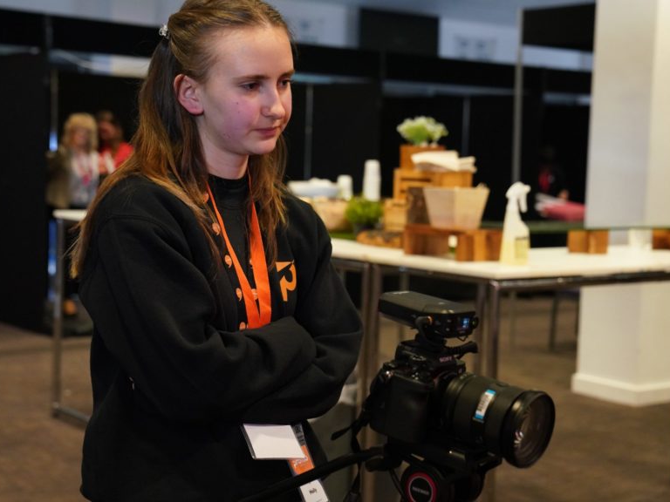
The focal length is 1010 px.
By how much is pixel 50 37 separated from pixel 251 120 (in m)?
6.33

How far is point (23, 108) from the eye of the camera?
701 cm

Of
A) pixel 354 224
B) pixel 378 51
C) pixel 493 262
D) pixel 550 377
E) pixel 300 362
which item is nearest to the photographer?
pixel 300 362

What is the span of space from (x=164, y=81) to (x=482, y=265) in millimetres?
1702

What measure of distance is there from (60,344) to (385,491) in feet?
7.94

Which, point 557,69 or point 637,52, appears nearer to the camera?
point 637,52

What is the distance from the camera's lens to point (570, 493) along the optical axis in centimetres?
365

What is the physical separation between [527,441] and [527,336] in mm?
5943

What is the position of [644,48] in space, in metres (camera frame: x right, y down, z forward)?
(1.54, -1.01, 4.99)

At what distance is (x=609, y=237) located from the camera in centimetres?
399

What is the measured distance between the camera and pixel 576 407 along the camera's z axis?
5.01m

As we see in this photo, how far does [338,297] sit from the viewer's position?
1.55m

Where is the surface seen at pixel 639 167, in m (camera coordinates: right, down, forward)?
(1.53, -0.42, 5.05)

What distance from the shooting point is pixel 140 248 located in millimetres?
1307

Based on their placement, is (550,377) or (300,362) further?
(550,377)

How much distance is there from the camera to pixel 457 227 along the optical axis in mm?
3157

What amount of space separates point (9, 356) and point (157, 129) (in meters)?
5.02

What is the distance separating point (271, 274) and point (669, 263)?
2260 mm

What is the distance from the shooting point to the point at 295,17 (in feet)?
39.6

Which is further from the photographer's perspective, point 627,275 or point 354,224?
point 354,224

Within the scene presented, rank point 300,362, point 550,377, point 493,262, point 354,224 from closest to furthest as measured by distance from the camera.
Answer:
point 300,362 < point 493,262 < point 354,224 < point 550,377

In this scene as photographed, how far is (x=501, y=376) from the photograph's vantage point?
224 inches

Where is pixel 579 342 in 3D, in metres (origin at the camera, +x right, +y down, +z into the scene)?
(1.30, 0.49, 5.34)
